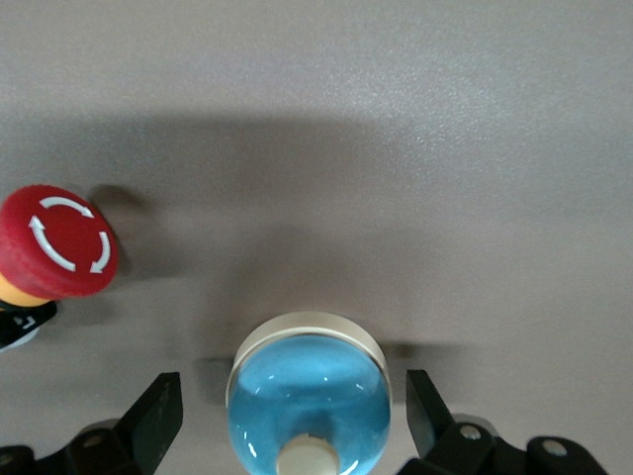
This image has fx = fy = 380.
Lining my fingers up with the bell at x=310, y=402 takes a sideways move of 0.008 m to the right.
